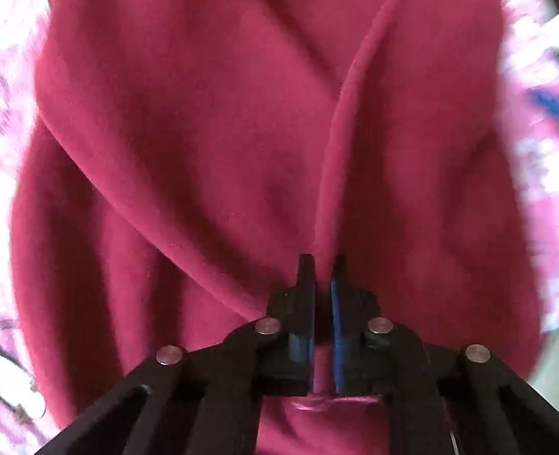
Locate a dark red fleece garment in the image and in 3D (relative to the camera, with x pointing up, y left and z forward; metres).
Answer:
(247, 86), at (0.065, 0.016, 0.137)

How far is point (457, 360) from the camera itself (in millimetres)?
66

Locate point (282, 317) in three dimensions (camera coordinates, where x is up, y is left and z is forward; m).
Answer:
(-0.025, 0.000, 0.087)

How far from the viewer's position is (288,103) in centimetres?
13.9

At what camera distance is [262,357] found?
76 mm

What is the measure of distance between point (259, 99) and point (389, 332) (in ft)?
0.371

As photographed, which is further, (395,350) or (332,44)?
(332,44)

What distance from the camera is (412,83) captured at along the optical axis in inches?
5.88

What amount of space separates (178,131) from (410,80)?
0.124 m

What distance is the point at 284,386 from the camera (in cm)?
7.1

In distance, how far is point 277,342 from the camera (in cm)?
7.9

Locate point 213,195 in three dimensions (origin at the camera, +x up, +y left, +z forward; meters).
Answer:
(0.014, 0.029, 0.135)

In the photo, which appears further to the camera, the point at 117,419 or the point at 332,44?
the point at 332,44

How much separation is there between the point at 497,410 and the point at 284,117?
0.448 feet

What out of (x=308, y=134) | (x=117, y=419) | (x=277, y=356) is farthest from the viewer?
(x=308, y=134)

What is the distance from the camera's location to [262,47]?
5.34 inches

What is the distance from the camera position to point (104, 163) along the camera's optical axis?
119 millimetres

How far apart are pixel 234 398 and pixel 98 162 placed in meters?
0.109
